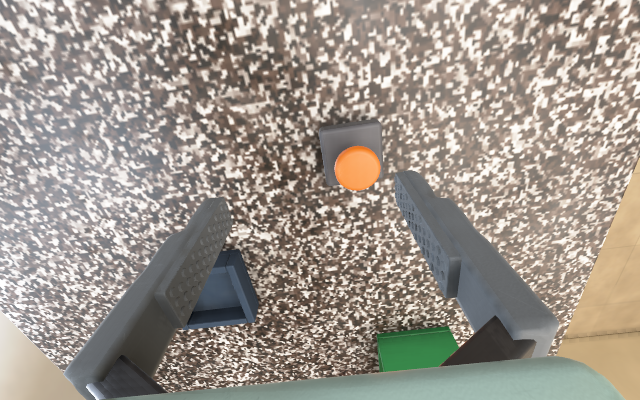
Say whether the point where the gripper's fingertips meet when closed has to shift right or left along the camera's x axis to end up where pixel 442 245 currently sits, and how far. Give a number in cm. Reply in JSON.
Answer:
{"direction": "right", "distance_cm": 4.0}

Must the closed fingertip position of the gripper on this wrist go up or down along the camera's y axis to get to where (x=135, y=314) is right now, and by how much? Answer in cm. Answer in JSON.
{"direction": "down", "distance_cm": 3.1}

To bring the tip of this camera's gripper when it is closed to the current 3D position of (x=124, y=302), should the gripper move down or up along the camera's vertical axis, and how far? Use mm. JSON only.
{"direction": "down", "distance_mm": 30}

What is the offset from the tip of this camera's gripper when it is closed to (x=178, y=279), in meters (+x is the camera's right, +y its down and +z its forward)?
(-0.040, 0.026, -0.046)

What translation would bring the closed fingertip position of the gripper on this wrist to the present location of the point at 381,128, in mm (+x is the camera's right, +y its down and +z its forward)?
(57, -60, 103)

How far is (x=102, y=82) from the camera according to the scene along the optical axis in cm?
23.2

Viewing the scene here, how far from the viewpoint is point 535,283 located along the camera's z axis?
0.349 metres

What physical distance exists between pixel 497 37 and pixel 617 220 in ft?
6.007

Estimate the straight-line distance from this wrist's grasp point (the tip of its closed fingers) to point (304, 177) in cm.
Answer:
14.3

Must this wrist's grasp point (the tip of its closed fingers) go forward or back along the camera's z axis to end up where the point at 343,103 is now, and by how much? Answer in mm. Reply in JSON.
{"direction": "forward", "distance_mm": 108}

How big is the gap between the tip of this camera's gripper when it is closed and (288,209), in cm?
16.1

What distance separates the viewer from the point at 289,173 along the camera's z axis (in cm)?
27.4

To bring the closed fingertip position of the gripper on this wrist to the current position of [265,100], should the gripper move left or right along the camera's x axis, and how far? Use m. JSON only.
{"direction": "left", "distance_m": 0.043}

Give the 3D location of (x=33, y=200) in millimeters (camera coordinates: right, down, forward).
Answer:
(-291, 1, 284)

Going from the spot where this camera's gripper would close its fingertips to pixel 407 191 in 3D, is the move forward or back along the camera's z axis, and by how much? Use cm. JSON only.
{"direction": "back", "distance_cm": 2.3}

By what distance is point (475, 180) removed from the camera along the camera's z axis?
280mm

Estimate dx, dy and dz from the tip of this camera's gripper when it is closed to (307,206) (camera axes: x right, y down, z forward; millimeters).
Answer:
(-9, 7, 157)

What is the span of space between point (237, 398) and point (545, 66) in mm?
309

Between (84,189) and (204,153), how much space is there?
0.432ft

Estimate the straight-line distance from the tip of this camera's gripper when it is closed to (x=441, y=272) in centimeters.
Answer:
7.0
